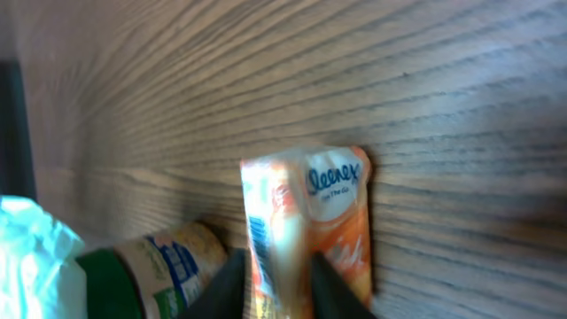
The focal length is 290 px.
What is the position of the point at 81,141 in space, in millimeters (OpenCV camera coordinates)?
(-238, -20, 339)

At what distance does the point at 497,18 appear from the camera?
9.5 cm

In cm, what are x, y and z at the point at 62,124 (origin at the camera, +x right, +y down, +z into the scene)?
(-28.8, -4.5, 37.5)

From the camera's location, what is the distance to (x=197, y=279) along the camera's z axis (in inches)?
6.54

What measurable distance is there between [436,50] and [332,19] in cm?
4.8

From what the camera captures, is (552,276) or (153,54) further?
(153,54)

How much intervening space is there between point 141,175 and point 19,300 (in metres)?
0.15

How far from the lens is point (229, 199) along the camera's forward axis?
18.5 cm

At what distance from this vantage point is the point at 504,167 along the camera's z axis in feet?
0.32

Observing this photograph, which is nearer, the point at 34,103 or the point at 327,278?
the point at 327,278

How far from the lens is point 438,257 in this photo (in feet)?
0.37

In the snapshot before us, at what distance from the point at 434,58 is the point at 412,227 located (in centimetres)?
6.7

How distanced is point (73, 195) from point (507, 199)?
445mm

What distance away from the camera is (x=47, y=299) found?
0.10 meters

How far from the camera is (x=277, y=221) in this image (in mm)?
89

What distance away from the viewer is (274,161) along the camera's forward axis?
9.1 centimetres

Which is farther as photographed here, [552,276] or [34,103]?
[34,103]

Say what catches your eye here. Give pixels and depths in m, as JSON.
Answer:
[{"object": "orange tissue pack", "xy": [337, 213], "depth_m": 0.103}]
